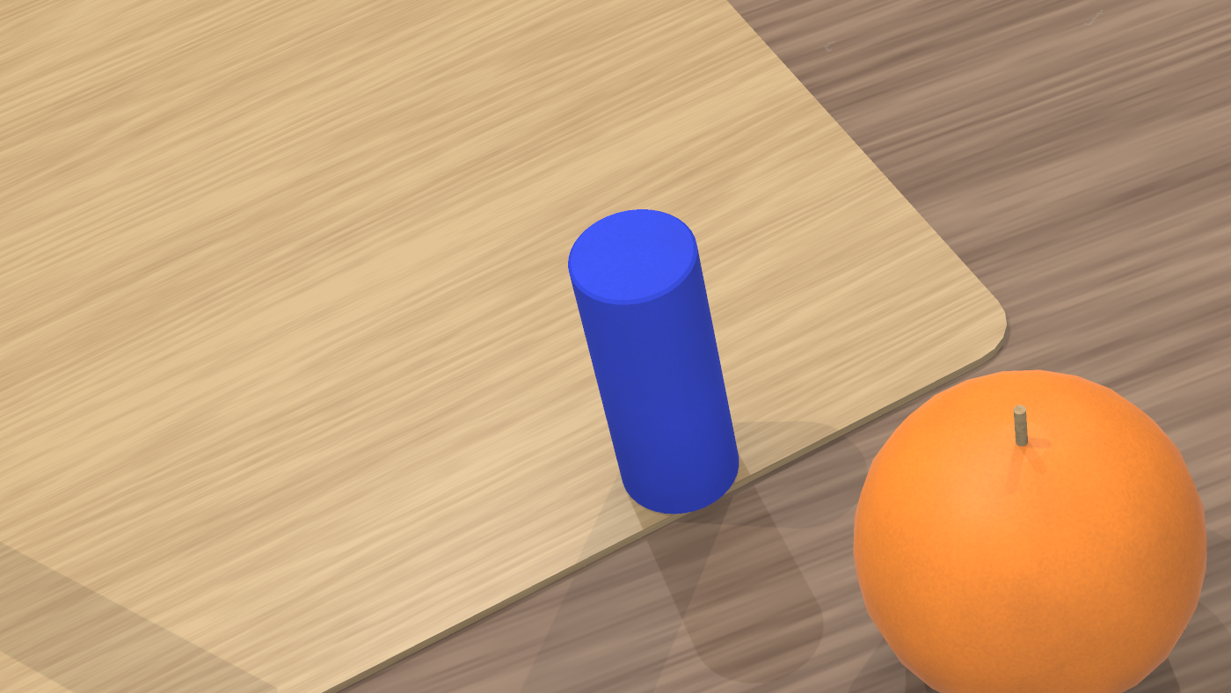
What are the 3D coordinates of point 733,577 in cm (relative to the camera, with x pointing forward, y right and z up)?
(58.3, 2.8, -5.4)

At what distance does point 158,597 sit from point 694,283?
159 mm

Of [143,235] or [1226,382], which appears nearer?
[1226,382]

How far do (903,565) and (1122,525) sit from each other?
0.147ft

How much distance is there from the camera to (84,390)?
2.147ft

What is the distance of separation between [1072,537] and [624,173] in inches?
8.52

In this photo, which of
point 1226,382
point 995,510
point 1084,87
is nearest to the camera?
point 995,510

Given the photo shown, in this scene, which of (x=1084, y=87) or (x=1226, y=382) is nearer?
(x=1226, y=382)

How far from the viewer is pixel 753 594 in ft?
1.900

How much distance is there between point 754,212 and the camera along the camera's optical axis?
2.159 ft

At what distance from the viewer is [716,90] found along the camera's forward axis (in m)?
0.692

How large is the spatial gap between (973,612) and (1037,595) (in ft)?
0.045

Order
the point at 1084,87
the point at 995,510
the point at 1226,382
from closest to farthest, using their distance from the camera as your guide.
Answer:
1. the point at 995,510
2. the point at 1226,382
3. the point at 1084,87

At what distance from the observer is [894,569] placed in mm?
514

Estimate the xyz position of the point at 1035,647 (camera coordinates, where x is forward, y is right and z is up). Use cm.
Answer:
(50.2, 8.5, -6.1)

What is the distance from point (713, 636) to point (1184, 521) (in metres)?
0.117

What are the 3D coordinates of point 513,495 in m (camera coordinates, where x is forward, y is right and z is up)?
(0.607, -0.025, -0.036)

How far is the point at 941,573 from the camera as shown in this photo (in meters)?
0.505

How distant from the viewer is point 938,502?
508 millimetres

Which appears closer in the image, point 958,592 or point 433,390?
point 958,592

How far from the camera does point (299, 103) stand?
2.352 feet

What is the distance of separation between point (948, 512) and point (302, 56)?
0.300 metres

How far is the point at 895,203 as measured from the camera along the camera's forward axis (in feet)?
2.139
